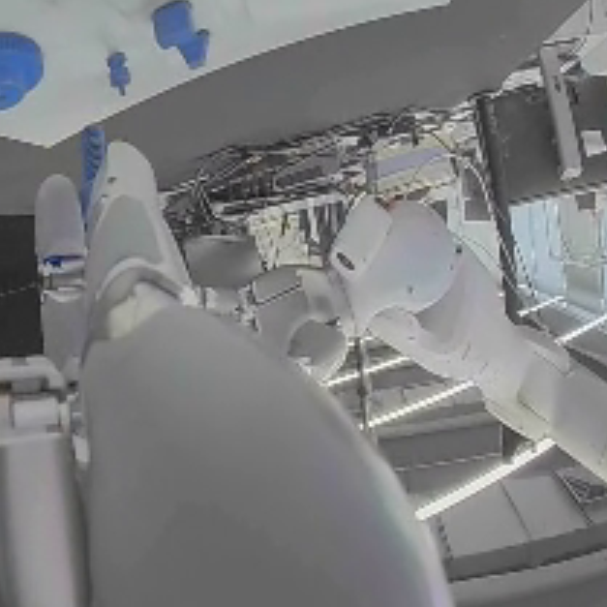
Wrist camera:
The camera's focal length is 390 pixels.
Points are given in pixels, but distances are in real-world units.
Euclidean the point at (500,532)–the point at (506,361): 346.4 centimetres
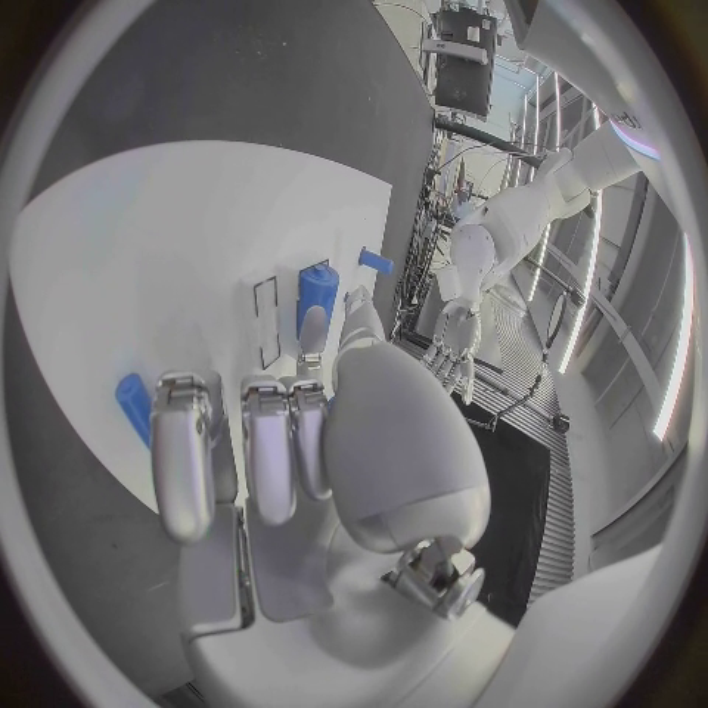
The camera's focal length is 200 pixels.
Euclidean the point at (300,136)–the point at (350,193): 9.1 centimetres
